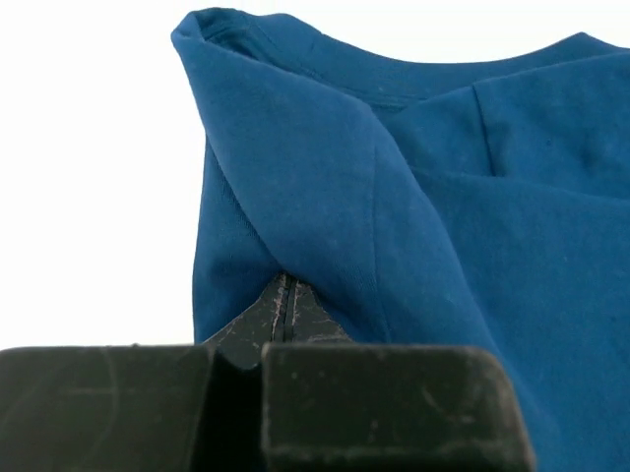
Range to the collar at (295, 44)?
Along the camera's viewing axis, the collar at (295, 44) is 174 mm out.
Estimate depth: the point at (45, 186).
Along the camera's viewing axis, the point at (45, 186) is 162 mm out.
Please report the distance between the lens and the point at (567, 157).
The estimated depth of the point at (567, 157) from the camera is 177 mm.
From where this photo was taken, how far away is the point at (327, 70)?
In this image, the depth of the point at (327, 70) is roughly 175 mm.
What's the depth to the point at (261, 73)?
The image puts the point at (261, 73) at a depth of 157 mm.
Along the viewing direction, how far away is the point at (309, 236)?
The point at (309, 236) appears at a camera distance of 142 mm.
